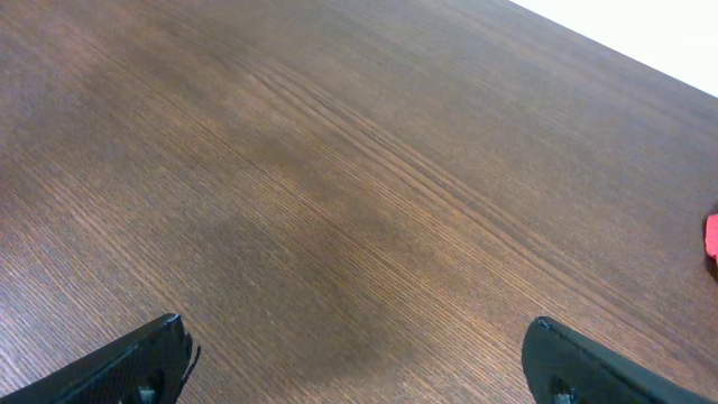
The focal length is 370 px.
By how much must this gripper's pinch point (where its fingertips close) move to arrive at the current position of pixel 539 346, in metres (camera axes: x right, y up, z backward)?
(0.045, -0.001, 0.006)

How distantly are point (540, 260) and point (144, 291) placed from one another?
0.255 metres

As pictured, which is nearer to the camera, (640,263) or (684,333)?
(684,333)

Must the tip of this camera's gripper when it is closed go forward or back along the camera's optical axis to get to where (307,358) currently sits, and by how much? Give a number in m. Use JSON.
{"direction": "forward", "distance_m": 0.098}

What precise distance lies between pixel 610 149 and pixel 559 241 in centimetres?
15.2

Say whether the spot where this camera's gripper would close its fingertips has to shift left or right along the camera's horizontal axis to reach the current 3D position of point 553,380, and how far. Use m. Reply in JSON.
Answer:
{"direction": "right", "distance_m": 0.045}

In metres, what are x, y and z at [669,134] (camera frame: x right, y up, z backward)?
(0.341, 0.073, -0.392)

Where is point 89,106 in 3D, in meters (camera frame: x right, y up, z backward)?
(-0.201, 0.071, -0.271)

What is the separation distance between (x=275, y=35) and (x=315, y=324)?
0.299m

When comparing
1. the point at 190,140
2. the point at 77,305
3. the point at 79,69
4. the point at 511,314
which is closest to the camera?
the point at 77,305

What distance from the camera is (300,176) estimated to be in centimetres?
26.6

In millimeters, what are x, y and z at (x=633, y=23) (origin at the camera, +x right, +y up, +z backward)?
(363, 233, -472)

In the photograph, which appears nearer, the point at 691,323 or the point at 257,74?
the point at 691,323

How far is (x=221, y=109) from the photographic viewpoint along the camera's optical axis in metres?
0.294

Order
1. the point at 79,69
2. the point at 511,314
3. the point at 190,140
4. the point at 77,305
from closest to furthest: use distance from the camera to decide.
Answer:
1. the point at 77,305
2. the point at 511,314
3. the point at 190,140
4. the point at 79,69

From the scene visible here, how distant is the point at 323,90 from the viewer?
331mm

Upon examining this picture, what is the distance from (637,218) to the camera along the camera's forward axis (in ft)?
0.997

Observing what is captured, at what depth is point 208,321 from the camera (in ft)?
0.640

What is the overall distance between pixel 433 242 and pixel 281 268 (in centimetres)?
10.5

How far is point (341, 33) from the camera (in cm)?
39.8

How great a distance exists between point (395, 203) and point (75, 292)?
0.652ft

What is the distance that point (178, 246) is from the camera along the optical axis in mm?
217

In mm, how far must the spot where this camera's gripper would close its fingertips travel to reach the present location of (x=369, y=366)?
115

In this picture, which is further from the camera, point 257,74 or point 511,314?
point 257,74

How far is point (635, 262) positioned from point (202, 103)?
0.360m

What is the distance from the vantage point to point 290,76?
33.5 centimetres

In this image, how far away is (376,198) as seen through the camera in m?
0.267
